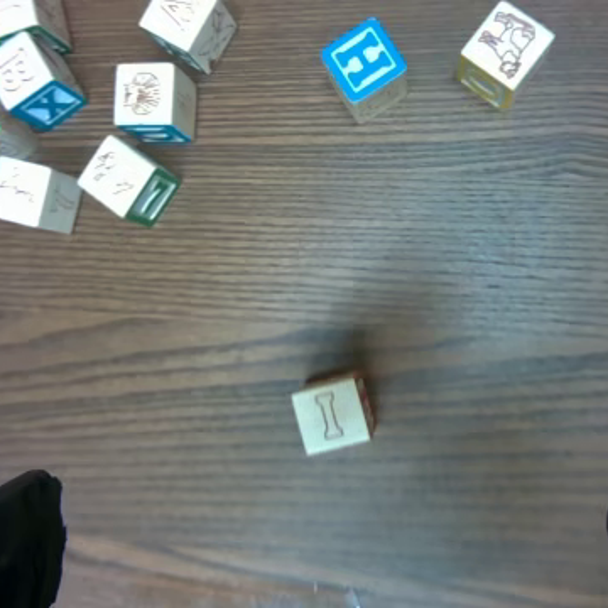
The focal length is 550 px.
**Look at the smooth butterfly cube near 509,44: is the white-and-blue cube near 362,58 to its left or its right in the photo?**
Left.

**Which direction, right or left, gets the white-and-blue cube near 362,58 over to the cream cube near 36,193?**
Left.

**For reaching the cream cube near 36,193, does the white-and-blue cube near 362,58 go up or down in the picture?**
Down.

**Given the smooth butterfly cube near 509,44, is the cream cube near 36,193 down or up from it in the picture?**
Down.

